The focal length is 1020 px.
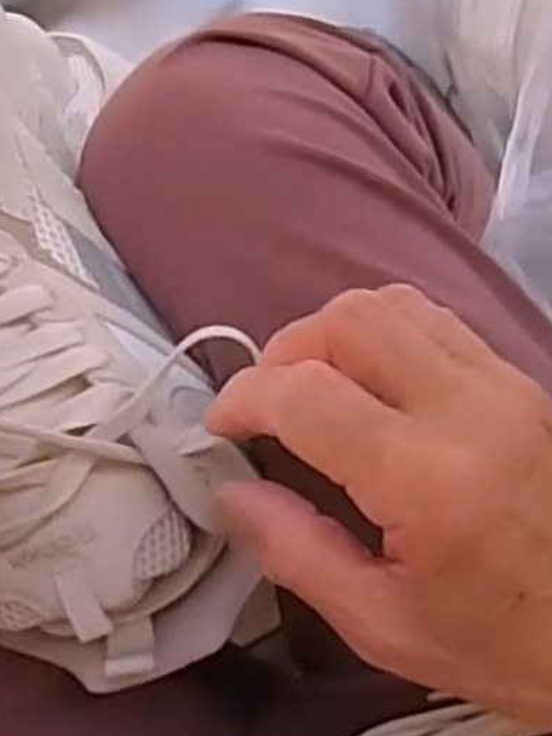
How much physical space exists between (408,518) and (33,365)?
0.122 meters

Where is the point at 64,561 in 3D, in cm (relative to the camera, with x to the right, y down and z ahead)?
(-6.2, 5.7, 29.7)

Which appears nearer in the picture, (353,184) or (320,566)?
(320,566)

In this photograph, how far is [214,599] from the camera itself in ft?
1.122

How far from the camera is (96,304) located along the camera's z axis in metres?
0.305

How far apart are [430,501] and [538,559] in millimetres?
30

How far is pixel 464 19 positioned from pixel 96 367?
46.1cm

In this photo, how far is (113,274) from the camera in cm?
32.7

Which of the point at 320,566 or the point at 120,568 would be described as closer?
the point at 320,566

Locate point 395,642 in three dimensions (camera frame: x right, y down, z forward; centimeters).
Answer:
(2.9, 6.6, 25.1)

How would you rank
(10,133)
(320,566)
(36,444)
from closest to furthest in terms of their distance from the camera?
(320,566)
(36,444)
(10,133)

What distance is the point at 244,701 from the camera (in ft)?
1.469

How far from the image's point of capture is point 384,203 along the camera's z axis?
0.330 m

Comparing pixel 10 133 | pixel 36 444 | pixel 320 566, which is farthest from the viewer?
pixel 10 133

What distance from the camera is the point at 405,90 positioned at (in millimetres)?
384

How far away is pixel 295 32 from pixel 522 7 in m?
0.337

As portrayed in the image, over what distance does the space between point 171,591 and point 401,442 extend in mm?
142

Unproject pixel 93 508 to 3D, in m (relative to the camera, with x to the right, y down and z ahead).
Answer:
(-0.053, 0.041, 0.294)

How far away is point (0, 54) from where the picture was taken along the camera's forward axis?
13.52 inches

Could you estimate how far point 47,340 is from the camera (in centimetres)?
29.3

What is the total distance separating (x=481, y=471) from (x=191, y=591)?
5.71 inches

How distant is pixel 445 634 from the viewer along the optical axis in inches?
9.67
